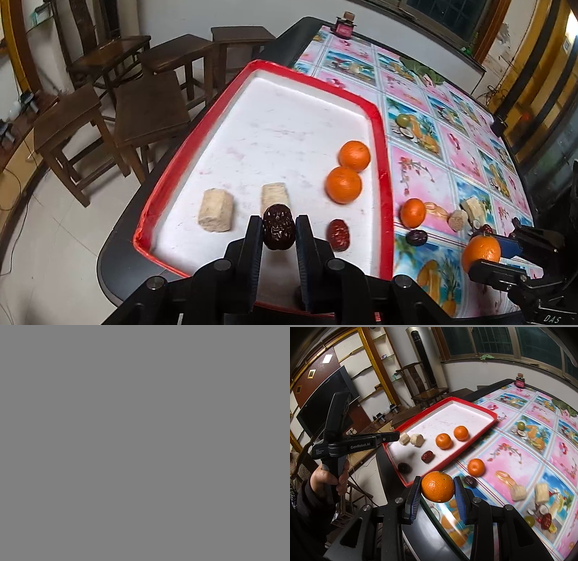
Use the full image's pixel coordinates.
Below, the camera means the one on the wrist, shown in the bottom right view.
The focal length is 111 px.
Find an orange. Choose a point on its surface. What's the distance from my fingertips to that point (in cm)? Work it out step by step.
Where the fingertips would meet: at (437, 481), depth ≈ 12.9 cm
Orange: at (438, 487), depth ≈ 10.0 cm
Forward = object depth - fingertip depth = 10.0 - 12.9 = -2.9 cm
Right of the fingertips ≈ 0.0 cm
Down from the fingertips ≈ -0.3 cm
Total distance = sqrt(forward^2 + right^2 + down^2) = sqrt((-2.9)^2 + 0.0^2 + (-0.3)^2) = 2.9 cm
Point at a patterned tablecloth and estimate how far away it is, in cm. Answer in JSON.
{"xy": [524, 452], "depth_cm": 20.1}
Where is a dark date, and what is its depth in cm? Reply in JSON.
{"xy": [404, 467], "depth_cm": 23.6}
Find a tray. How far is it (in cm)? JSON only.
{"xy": [478, 420], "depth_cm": 30.9}
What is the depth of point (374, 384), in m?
1.45
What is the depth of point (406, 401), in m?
1.95
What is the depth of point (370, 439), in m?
0.15
